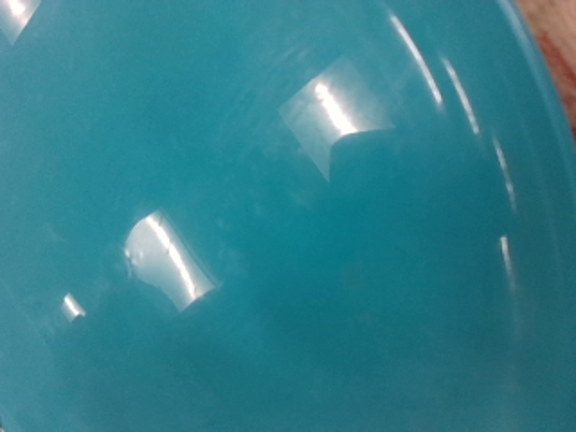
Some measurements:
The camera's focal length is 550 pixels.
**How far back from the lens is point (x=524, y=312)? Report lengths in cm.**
7.7 cm

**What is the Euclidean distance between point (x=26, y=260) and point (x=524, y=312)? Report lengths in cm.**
10.7 cm

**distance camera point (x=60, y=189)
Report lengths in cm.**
11.8 cm

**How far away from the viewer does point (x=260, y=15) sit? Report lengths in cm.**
8.7 cm

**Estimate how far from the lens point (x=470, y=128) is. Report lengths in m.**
0.075 m

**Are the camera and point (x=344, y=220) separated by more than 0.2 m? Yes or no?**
No

